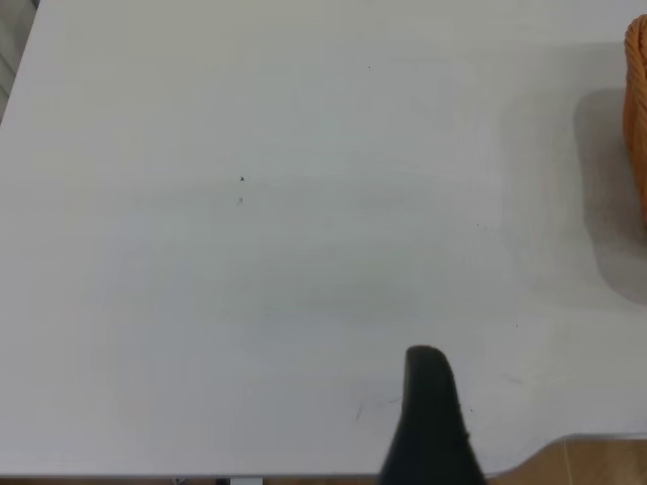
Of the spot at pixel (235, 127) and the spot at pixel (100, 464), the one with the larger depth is the spot at pixel (235, 127).
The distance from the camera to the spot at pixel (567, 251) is 0.474 m.
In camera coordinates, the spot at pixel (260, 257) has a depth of 0.476 m.
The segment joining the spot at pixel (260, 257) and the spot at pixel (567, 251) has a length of 0.235 m.
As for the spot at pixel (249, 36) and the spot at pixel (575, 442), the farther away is the spot at pixel (249, 36).
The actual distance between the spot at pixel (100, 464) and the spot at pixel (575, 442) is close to 0.321 m.
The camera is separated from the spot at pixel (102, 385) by 0.434 m.
